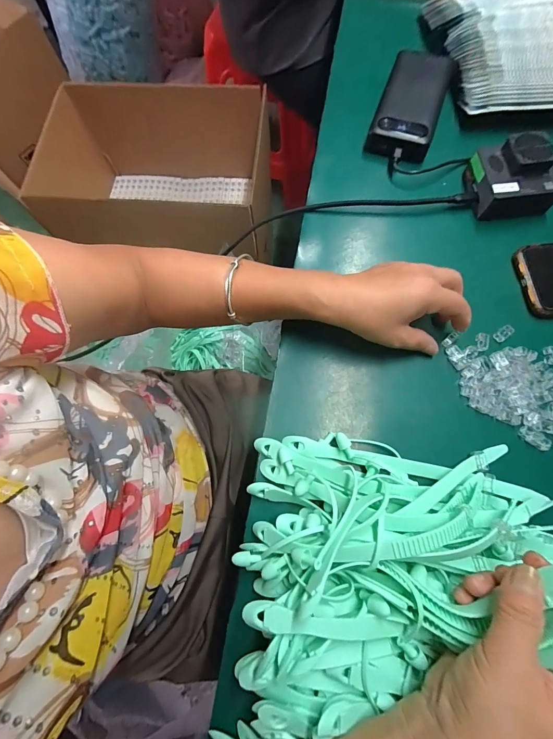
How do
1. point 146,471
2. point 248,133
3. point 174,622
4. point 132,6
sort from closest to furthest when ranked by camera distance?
point 146,471
point 174,622
point 248,133
point 132,6

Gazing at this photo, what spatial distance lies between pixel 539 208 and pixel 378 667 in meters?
0.46

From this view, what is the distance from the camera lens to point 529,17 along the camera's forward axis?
0.38 m

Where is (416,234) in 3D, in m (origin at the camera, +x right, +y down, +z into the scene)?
(0.161, -0.155, 0.367)

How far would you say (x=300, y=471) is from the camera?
272mm

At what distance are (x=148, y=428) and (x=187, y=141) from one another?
35.48 inches

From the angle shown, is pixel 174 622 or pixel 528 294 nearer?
pixel 528 294

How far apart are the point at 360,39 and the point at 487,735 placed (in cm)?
70.3

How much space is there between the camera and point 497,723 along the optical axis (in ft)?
0.51

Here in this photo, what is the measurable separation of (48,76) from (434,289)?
1.27 meters

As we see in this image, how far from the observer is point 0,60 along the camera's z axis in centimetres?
89.9

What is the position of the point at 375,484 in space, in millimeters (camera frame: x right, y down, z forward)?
(78, 90, 250)

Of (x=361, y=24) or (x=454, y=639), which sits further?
(x=361, y=24)

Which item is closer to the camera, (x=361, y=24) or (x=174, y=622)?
(x=174, y=622)

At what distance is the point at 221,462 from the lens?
408mm

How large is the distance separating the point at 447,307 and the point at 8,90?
139.9 cm

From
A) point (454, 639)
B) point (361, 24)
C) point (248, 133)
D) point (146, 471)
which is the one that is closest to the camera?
point (454, 639)

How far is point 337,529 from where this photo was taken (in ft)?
0.72

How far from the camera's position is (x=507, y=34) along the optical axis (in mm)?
373

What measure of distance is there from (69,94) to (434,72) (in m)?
0.87

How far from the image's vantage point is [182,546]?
338mm

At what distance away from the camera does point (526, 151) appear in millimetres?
328

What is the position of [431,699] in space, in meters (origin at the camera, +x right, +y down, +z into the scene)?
(0.089, 0.188, 0.182)
